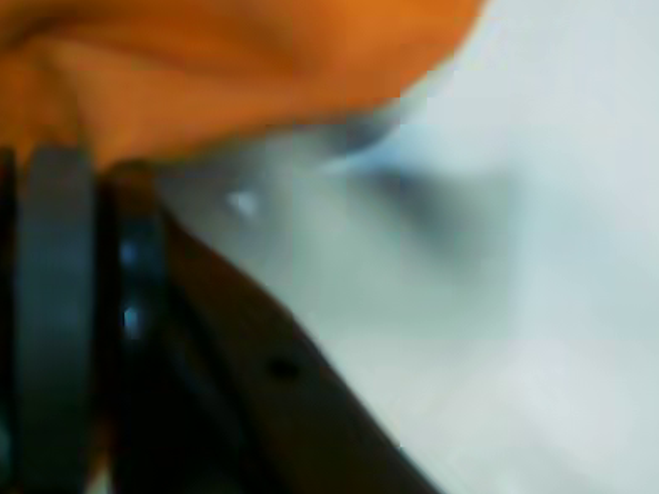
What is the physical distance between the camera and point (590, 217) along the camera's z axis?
0.518ft

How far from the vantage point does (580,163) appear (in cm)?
15.6

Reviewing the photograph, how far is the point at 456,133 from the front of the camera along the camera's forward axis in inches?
6.05

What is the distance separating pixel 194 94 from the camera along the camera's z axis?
13.0cm

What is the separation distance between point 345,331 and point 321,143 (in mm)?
32

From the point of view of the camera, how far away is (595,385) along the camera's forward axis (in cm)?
16.5

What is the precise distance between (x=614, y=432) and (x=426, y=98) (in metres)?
0.064

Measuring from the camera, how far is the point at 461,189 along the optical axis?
0.156m

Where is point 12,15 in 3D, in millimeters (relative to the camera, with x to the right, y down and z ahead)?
(-44, -33, 124)

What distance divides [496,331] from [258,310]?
7.6 cm

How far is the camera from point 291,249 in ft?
0.515

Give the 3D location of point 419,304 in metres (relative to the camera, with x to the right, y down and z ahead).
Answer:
(0.013, 0.010, 0.160)

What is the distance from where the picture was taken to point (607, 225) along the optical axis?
0.158m

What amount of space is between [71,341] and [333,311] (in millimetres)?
77

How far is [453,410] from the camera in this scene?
16.5 centimetres

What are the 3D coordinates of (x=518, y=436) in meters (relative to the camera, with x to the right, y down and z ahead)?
(0.030, 0.032, 0.166)

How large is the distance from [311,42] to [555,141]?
4.5 cm
